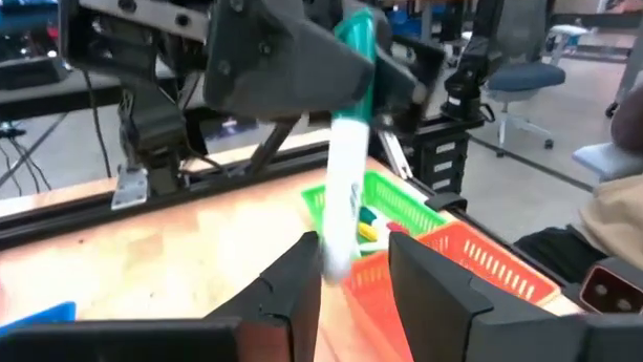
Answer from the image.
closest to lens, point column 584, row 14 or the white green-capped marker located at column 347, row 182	the white green-capped marker located at column 347, row 182
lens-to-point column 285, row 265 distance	8.0 cm
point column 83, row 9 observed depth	12.9 cm
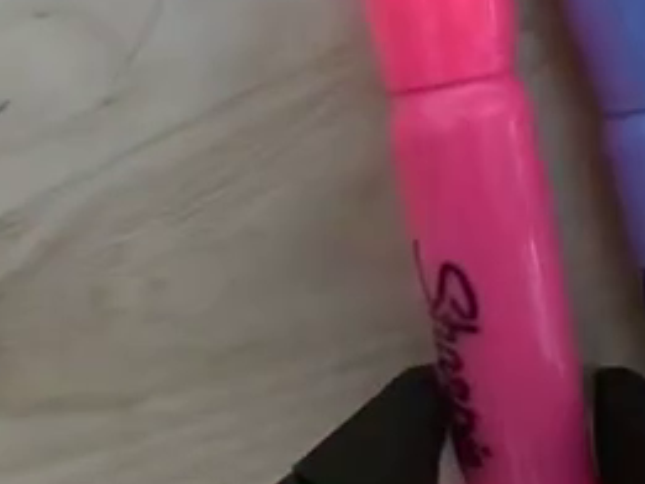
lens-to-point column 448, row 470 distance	11.0 cm
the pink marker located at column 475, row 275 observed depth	8.8 cm
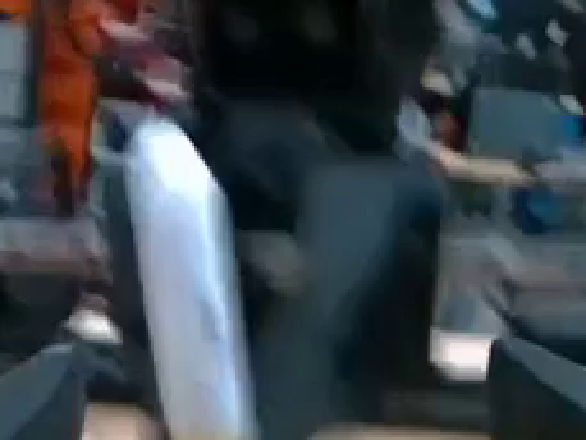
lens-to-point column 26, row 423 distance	7.7 cm
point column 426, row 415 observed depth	60.1 cm
